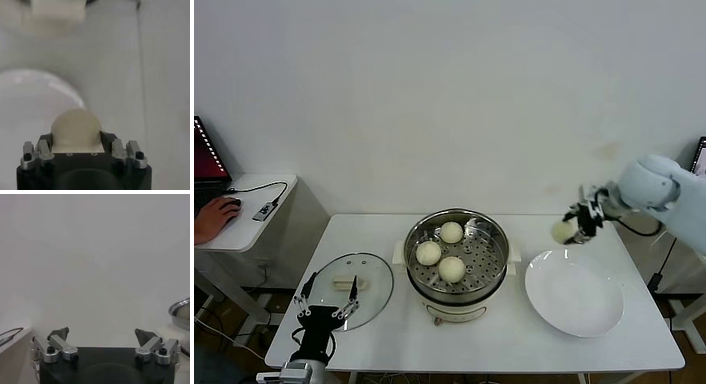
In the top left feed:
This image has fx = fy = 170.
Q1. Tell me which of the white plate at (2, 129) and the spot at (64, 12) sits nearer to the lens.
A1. the spot at (64, 12)

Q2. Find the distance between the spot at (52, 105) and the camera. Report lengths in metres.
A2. approximately 0.404 metres

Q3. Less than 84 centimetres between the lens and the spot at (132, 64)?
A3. yes

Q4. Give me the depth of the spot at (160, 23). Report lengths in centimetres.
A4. approximately 50.5 centimetres

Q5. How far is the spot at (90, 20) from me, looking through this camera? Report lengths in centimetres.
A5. approximately 48.0 centimetres

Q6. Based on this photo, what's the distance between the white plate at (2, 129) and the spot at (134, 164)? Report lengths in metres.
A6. approximately 0.310 metres

